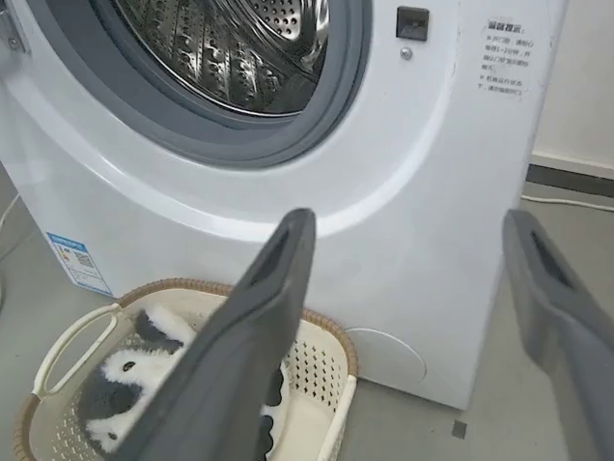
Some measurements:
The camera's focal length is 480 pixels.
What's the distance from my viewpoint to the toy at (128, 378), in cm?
It's about 54.5 cm away.
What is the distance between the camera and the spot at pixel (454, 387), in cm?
Roughly 55.1 cm from the viewpoint.
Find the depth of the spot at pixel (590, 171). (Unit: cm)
That's 81.0 cm.
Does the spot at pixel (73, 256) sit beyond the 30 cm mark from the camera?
Yep
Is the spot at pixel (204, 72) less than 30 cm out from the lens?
Nope
